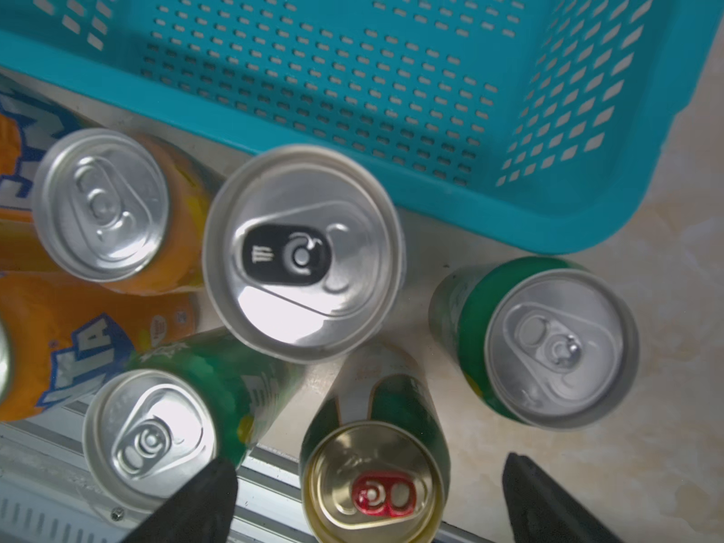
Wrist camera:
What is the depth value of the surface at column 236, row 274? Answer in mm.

85mm.

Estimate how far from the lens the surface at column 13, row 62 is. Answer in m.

Its depth is about 0.130m.

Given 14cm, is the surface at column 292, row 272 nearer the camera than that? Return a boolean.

true

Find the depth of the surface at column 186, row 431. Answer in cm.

11.9cm, roughly.

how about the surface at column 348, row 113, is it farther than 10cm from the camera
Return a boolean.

true

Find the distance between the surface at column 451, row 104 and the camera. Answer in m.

Approximately 0.213m.

